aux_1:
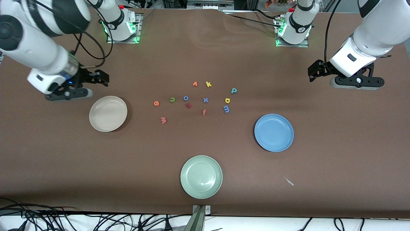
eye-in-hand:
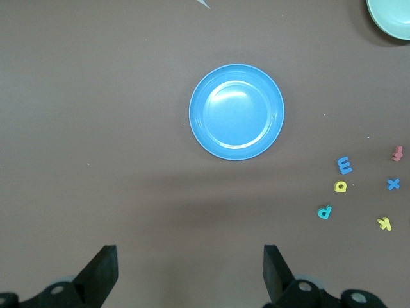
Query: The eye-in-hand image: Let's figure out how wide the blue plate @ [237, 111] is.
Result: Roughly 19.6 cm.
